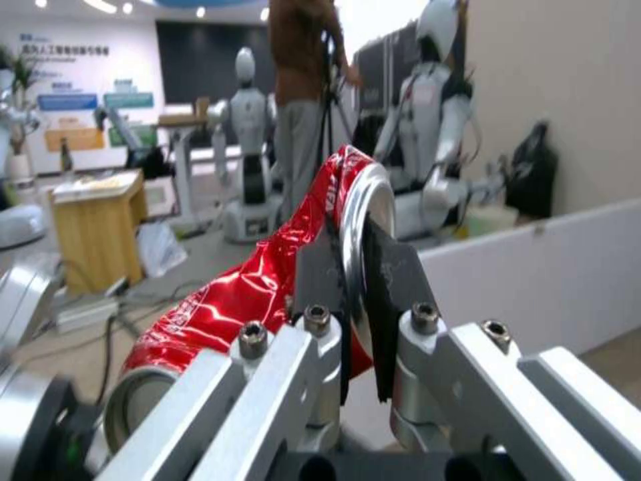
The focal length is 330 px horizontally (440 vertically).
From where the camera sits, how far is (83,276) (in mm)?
1774

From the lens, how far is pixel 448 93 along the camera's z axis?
1.364 meters

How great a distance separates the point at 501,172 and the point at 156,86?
5355mm

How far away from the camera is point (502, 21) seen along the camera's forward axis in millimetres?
1926

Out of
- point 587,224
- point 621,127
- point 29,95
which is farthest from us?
point 29,95

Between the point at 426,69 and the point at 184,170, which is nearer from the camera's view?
the point at 426,69

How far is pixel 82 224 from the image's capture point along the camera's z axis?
5.627ft

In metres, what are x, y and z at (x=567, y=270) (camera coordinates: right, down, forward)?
(0.811, 0.072, 1.073)

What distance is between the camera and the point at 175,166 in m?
2.490

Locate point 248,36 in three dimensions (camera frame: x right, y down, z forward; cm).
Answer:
(-122.7, -256.7, 542.0)

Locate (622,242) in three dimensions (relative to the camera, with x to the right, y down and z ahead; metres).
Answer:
(1.074, 0.002, 1.163)

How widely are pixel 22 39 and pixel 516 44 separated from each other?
6226 mm

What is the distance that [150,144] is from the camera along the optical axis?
8.775 ft

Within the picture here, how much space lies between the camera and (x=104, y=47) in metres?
4.929

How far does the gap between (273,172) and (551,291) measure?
1777 mm

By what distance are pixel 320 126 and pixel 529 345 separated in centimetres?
138.5

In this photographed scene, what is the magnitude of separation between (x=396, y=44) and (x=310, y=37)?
1.643 metres

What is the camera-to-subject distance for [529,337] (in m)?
1.055

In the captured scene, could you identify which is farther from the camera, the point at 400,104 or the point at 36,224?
the point at 36,224

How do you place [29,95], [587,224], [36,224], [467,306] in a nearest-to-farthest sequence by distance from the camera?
[467,306]
[587,224]
[36,224]
[29,95]

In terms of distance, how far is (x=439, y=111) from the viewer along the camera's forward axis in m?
1.426

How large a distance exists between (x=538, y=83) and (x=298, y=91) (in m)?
1.329

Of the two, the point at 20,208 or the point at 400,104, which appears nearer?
the point at 400,104
